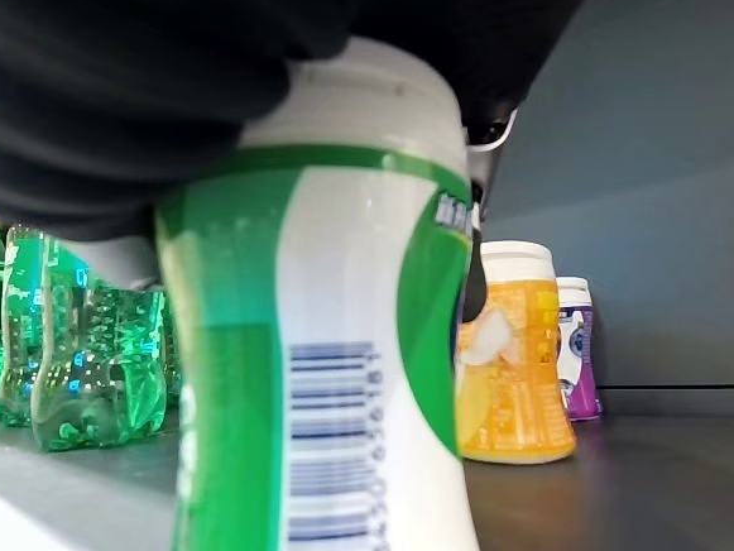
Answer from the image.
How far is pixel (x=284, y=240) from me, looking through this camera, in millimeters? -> 53
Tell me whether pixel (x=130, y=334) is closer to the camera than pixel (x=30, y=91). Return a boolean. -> false
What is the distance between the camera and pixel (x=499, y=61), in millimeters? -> 70
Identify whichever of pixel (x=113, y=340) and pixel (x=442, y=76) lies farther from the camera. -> pixel (x=113, y=340)
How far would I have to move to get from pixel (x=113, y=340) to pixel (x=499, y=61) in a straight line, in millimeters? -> 228
